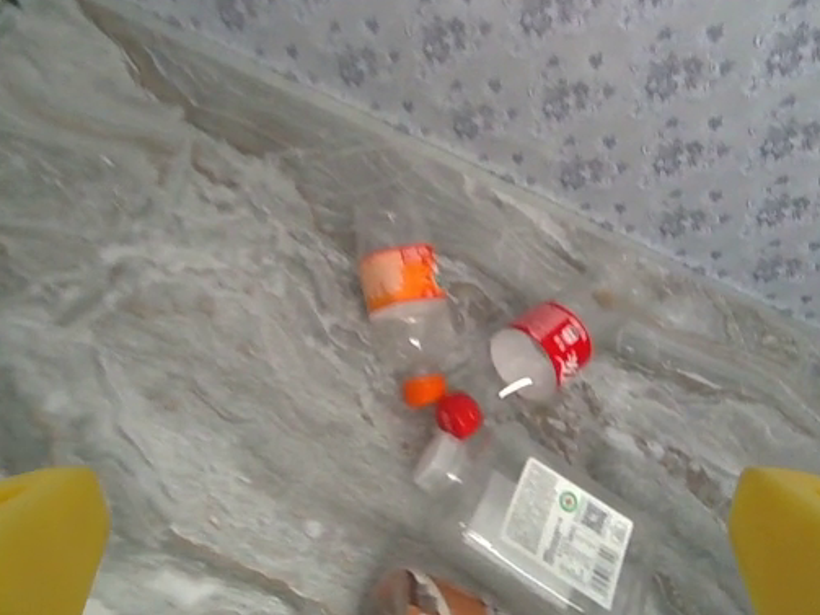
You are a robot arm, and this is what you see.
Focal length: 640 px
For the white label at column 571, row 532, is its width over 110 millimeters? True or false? false
